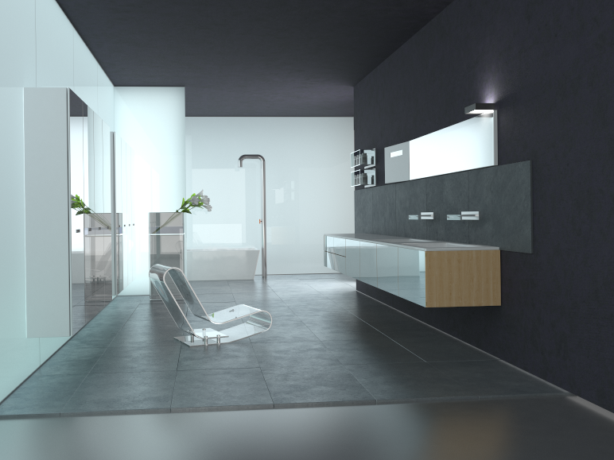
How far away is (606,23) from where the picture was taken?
499 cm

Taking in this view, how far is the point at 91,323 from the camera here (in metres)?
9.30

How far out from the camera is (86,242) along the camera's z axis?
6969 millimetres

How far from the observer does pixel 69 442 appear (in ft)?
14.6

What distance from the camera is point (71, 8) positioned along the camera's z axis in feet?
25.6

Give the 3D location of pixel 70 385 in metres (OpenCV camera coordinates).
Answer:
(-1.99, 1.31, 5.87)

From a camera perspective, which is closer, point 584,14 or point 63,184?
point 584,14

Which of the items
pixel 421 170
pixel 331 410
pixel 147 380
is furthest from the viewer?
pixel 421 170

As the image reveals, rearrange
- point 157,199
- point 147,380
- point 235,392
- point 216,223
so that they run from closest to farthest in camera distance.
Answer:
point 235,392 → point 147,380 → point 157,199 → point 216,223

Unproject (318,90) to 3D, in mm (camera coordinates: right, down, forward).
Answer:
(218, -2660, 13449)

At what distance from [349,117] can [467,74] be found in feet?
31.3

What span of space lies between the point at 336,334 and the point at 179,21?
4.22 m

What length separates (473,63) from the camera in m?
7.38

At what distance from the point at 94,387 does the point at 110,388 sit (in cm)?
15

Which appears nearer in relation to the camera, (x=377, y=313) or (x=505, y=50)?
(x=505, y=50)

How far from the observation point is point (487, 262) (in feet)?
22.2

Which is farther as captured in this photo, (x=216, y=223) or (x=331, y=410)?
(x=216, y=223)

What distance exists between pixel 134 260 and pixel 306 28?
5113 millimetres

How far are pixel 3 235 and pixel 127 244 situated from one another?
17.6 ft

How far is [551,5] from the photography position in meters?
5.74

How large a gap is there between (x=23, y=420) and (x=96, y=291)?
110 inches

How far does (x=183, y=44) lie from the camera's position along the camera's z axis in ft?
31.4

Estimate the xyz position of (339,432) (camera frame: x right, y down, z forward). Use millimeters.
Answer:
(209, 1329, 4665)
